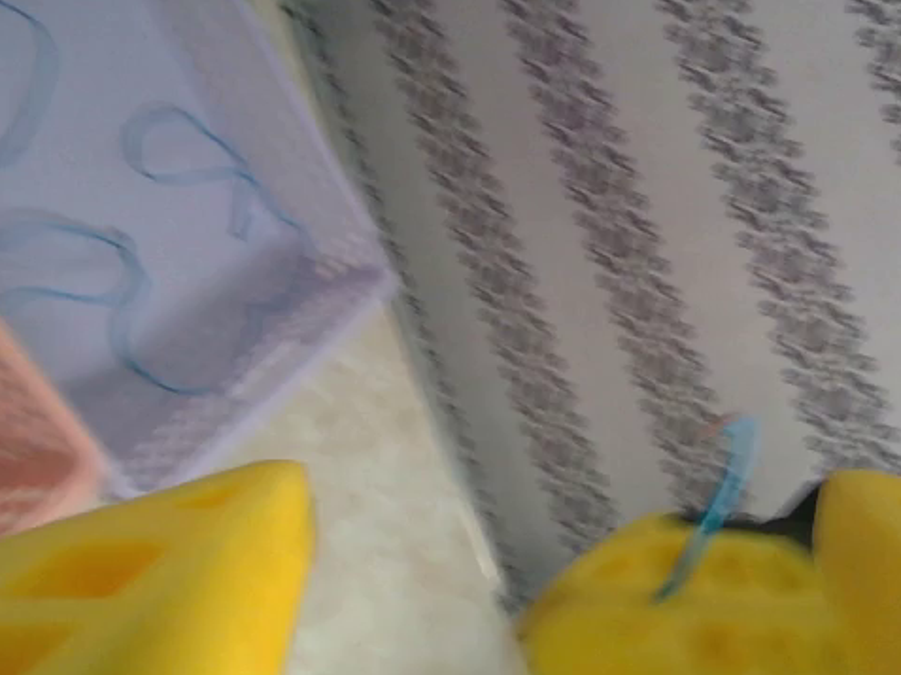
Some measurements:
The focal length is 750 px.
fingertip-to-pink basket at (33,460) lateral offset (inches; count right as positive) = -10.2
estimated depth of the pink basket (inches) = 14.1
